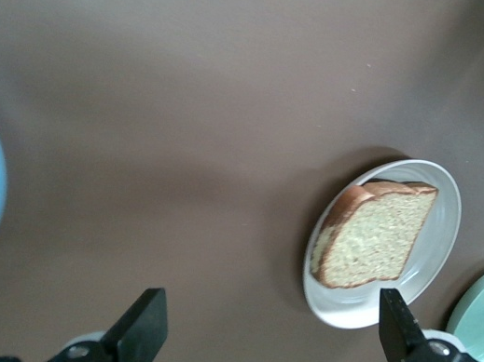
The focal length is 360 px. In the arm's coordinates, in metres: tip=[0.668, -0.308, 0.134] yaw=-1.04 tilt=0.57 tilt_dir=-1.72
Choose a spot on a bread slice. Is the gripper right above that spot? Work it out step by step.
Bread slice: at (371, 227)
Going straight down, the gripper lands at: (202, 174)
Error right in the picture: about 0.134 m
Error up in the picture: about -0.068 m
Picture right, in the arm's axes = (cos(yaw), sin(yaw)) = (cos(-1.04), sin(-1.04)) = (0.506, -0.862)
Picture up, in the arm's axes = (-sin(yaw), cos(yaw)) = (0.862, 0.506)
Move = error right * picture right + error up * picture up = 0.134 * (0.506, -0.862) + (-0.068) * (0.862, 0.506) = (0.009, -0.150) m
New position = tip + move = (0.668, -0.308) + (0.009, -0.150) = (0.677, -0.458) m
Length of the move = sqrt(0.009^2 + (-0.150)^2) = 0.150 m
Lined up (within 0.02 m)? 0.150 >= 0.02, so no
